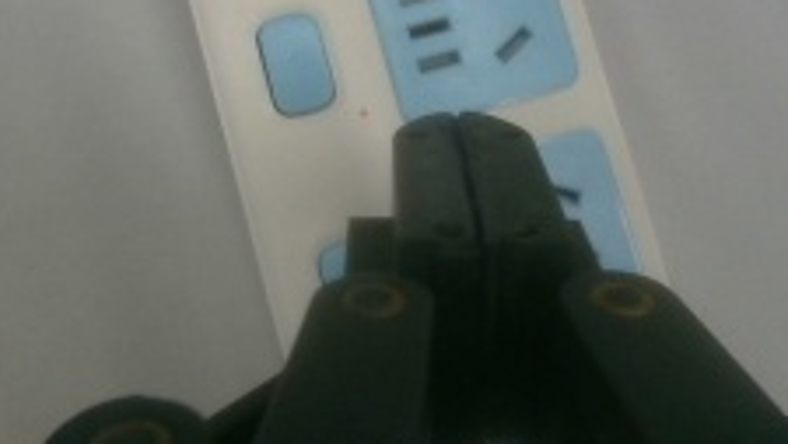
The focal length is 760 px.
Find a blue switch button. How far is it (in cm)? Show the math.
Location: (292, 47)
Edge pixels: (284, 15), (309, 113)
Apparent size = sqrt((309 - 284)^2 + (113 - 15)^2) = 101 px
True size: about 1.8 cm
Distance from the camera = focal length * true size / apparent size = 760 * 1.8 / 101 = 13.5 cm
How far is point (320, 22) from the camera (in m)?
0.138
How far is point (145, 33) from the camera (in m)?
0.164
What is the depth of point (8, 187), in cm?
15.9
